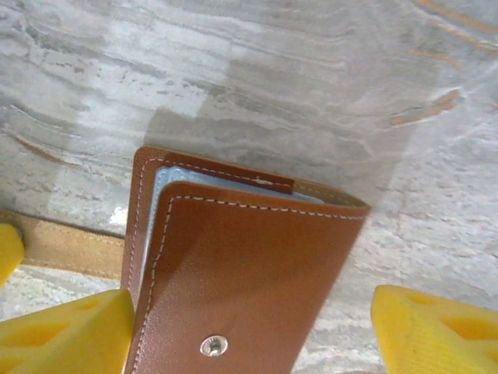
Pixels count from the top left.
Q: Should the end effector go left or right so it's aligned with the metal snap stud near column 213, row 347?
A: left
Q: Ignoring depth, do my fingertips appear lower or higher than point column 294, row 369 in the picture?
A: higher
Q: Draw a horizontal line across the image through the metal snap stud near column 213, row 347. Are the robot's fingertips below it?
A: no
